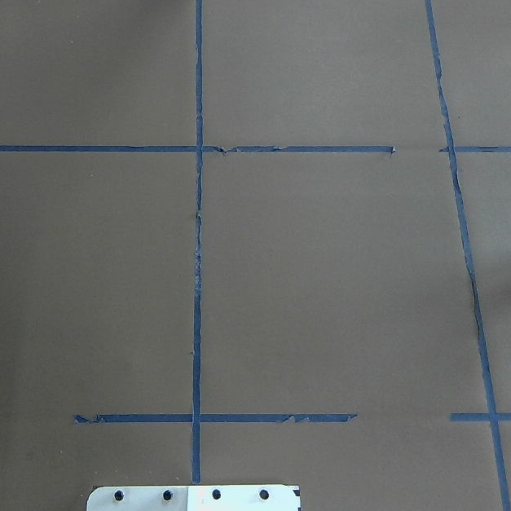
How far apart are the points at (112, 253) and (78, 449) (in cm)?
27.0
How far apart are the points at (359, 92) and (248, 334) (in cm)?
44.1
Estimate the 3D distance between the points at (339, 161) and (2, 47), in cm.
59.7
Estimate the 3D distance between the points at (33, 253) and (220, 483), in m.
0.41
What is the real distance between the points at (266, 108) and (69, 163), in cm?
32.9
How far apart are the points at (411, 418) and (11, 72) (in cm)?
80.9
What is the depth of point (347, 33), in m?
0.97
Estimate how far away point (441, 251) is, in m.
0.84
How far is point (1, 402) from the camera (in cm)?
75.9
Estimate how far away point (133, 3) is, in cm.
99.0
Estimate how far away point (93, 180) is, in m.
0.88
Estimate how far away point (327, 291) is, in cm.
81.9
